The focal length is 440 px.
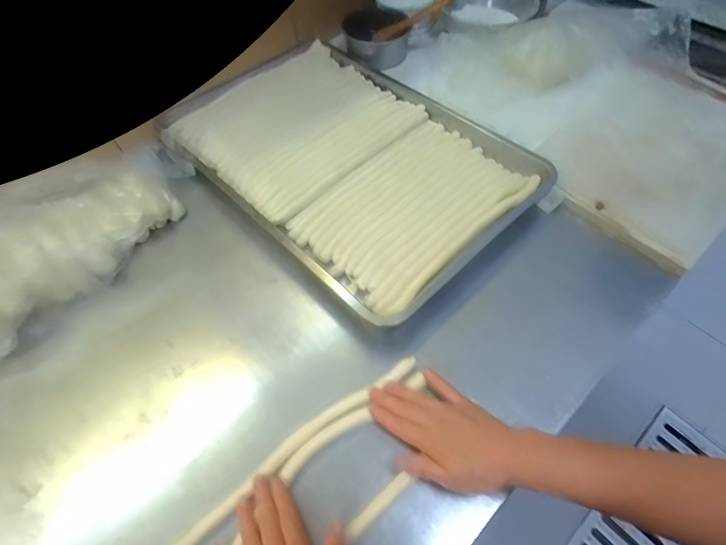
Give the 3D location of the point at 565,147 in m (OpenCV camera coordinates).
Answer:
(0.335, -0.207, 0.733)

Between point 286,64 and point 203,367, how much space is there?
62.7cm

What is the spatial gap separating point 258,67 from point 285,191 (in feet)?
1.149

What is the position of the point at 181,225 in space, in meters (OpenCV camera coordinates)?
(-0.285, -0.074, 0.694)

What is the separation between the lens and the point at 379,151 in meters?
0.733

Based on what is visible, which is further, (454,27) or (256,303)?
(454,27)

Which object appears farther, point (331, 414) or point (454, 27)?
point (454, 27)

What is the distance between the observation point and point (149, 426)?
50.9 centimetres

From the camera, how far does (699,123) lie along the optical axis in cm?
73.6

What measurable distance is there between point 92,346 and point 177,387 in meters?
0.136

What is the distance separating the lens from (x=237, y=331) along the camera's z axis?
1.908 feet

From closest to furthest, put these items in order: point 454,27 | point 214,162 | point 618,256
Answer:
point 618,256 < point 214,162 < point 454,27

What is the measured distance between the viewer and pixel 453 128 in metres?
0.760

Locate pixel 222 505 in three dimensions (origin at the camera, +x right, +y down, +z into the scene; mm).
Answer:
(-143, 237, 451)

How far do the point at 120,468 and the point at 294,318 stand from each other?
0.253 m

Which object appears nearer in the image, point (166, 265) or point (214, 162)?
point (166, 265)

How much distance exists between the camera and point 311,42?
0.875 m

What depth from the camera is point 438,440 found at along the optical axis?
45.4 centimetres

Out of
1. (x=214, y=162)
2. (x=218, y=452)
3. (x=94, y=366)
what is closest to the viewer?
(x=218, y=452)

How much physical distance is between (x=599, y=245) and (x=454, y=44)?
1.389 feet

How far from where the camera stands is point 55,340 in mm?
577

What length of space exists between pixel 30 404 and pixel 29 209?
9.67 inches

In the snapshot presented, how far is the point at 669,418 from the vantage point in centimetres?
69.5
